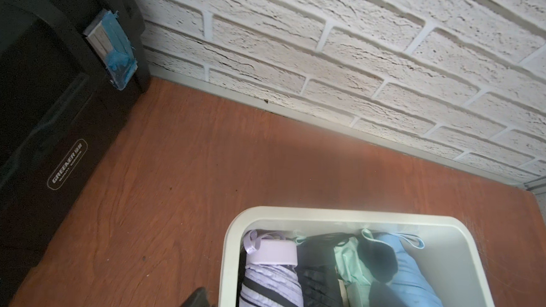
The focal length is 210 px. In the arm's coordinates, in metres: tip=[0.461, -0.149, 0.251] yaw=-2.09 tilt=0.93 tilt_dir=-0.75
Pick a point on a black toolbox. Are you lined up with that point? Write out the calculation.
Black toolbox: at (63, 110)
Where the gripper would land if lowered straight down: (257, 283)
Offset right in the image ~ -0.199 m
Offset up in the image ~ 0.147 m
Image right, in the arm's axes = (cos(yaw), sin(yaw)) = (cos(-2.09), sin(-2.09)) = (-0.496, -0.868)
Image up, in the arm's axes = (-sin(yaw), cos(yaw)) = (0.868, -0.496)
Move = offset right * image right + offset up * image up = -0.199 * (-0.496, -0.868) + 0.147 * (0.868, -0.496) = (0.226, 0.100) m
Target = tip + move = (0.461, -0.149) + (0.226, 0.100) = (0.687, -0.049) m
Distance to move = sqrt(0.226**2 + 0.100**2) = 0.247 m
Lined up (within 0.02 m)? 0.247 >= 0.02, so no
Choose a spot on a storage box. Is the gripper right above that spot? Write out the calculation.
Storage box: at (449, 261)
Where the gripper would land if lowered straight down: (257, 283)
Offset right in the image ~ 0.247 m
Offset up in the image ~ 0.020 m
Image right, in the arm's axes = (cos(yaw), sin(yaw)) = (cos(-2.09), sin(-2.09)) = (-0.496, -0.868)
Image up, in the arm's axes = (-sin(yaw), cos(yaw)) = (0.868, -0.496)
Move = offset right * image right + offset up * image up = 0.247 * (-0.496, -0.868) + 0.020 * (0.868, -0.496) = (-0.105, -0.224) m
Target = tip + move = (0.461, -0.149) + (-0.105, -0.224) = (0.356, -0.373) m
Distance to move = sqrt((-0.105)**2 + (-0.224)**2) = 0.247 m
Lined up (within 0.02 m)? 0.247 >= 0.02, so no
